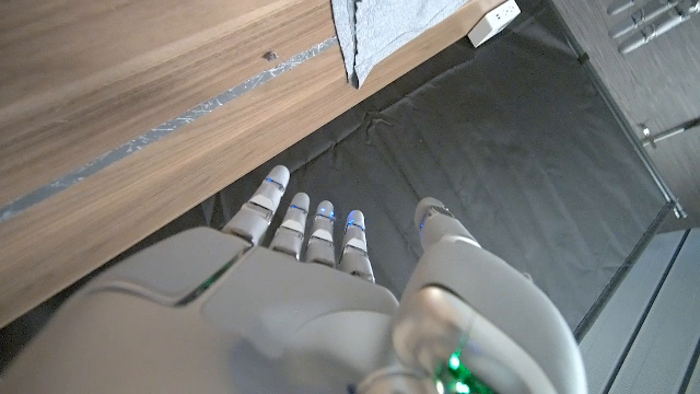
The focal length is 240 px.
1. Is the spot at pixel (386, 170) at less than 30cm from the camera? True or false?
False
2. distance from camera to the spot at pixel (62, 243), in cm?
29.5
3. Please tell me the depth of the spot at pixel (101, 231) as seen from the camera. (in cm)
32.8
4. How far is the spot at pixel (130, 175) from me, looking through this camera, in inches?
10.6
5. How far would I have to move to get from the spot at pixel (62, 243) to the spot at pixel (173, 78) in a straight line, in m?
0.264
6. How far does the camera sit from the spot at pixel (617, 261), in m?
0.732
